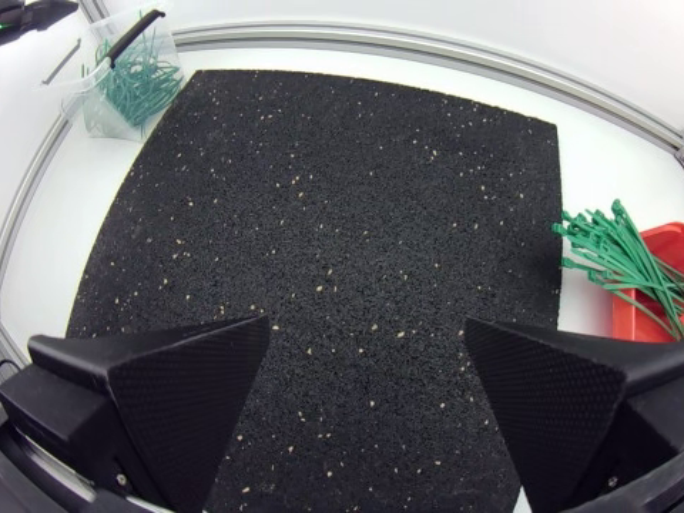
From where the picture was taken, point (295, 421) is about 28 centimetres away.
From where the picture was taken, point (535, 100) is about 40 centimetres away.
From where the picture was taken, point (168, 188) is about 38 centimetres away.
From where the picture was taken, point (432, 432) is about 27 centimetres away.
